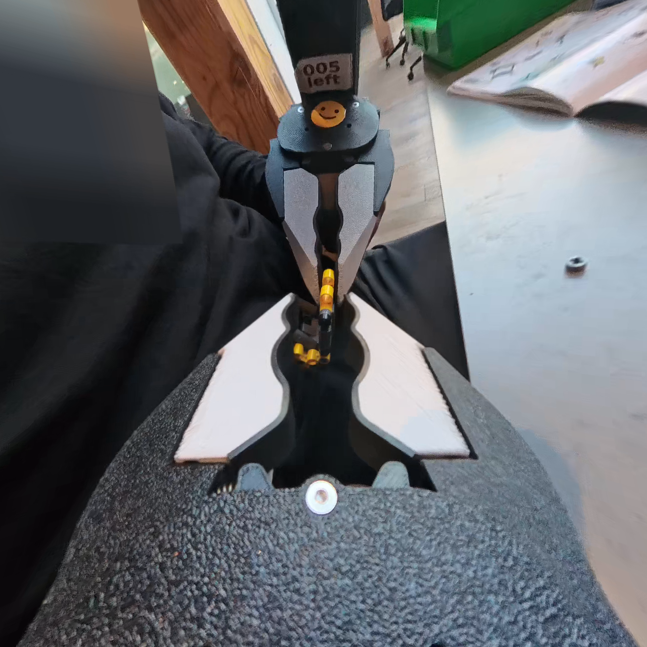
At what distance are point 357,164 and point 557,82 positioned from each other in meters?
0.173

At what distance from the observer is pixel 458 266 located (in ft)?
0.548

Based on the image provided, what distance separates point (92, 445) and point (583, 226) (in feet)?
0.850

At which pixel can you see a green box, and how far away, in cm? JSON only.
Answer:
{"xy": [490, 28], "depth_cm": 32.7}

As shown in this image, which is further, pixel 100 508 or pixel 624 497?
pixel 624 497

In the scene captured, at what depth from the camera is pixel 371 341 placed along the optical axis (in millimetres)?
100

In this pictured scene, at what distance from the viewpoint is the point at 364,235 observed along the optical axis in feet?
0.576

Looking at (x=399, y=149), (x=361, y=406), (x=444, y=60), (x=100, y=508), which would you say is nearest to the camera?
(x=100, y=508)

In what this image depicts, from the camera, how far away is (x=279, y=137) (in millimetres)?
197

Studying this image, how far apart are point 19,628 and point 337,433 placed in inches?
5.69

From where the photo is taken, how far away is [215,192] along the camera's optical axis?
219mm

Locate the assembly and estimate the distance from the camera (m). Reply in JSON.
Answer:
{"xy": [326, 290], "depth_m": 0.159}

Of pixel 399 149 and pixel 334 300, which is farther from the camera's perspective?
pixel 399 149

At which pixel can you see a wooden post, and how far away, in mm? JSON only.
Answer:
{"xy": [217, 70], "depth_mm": 655}

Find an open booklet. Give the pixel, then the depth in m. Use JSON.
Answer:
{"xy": [560, 80], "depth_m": 0.207}

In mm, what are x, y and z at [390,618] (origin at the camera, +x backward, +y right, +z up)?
(-38, 9, -42)

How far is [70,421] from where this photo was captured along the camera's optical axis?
4.32 inches

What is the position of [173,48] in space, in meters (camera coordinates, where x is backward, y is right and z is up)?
(-0.638, -0.353, 0.645)

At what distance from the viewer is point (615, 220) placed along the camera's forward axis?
0.452 feet

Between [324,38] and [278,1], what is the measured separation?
30 millimetres

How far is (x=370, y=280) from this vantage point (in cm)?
31.5
